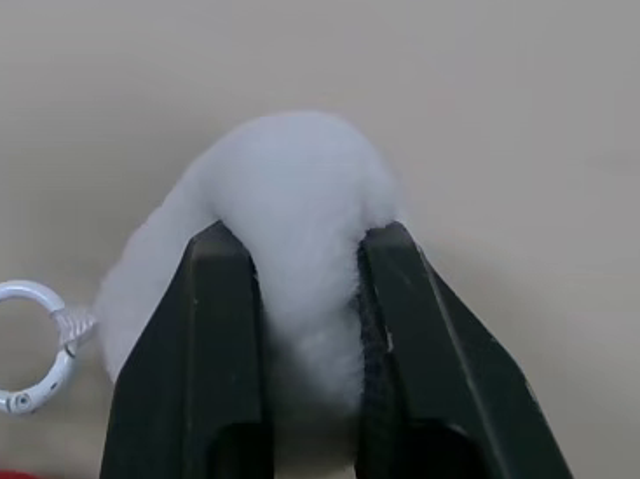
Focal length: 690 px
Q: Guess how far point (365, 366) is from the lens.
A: About 7.3 centimeters.
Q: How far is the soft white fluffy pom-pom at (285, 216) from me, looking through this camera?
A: About 7.7 centimeters.
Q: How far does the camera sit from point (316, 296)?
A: About 7.3 centimeters.
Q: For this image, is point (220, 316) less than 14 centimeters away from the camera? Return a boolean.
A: True
